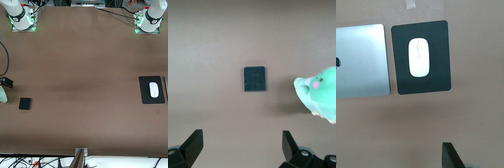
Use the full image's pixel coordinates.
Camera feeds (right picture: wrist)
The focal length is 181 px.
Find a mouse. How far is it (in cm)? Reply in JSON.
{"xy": [419, 57], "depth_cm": 53.7}
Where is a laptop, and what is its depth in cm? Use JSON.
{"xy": [336, 62], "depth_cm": 54.3}
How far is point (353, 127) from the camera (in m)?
0.60
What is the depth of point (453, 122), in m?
0.58
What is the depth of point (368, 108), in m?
0.58
